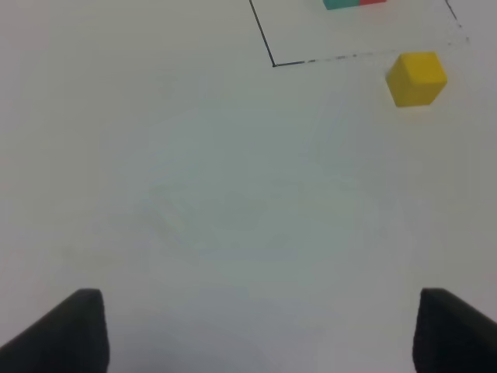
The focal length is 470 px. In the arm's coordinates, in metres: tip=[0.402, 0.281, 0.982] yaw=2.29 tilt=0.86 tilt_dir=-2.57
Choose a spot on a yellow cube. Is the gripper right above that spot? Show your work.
Yellow cube: pixel (416, 78)
Where the gripper would land: below the picture
Error right in the picture ≈ 0.194 m
Error up in the picture ≈ 0.264 m
Picture right, in the arm's axes = (cos(yaw), sin(yaw)) = (cos(2.29), sin(2.29)) = (-0.659, 0.752)
Picture up, in the arm's axes = (-sin(yaw), cos(yaw)) = (-0.752, -0.659)
Move = error right × picture right + error up × picture up = 0.194 × (-0.659, 0.752) + 0.264 × (-0.752, -0.659) = (-0.326, -0.028) m
Target = tip + move = (0.402, 0.281) + (-0.326, -0.028) = (0.076, 0.253) m
Length of the move = √((-0.326)² + (-0.028)²) = 0.327 m
Lined up (within 0.02 m)? 0.327 ≥ 0.02, so no
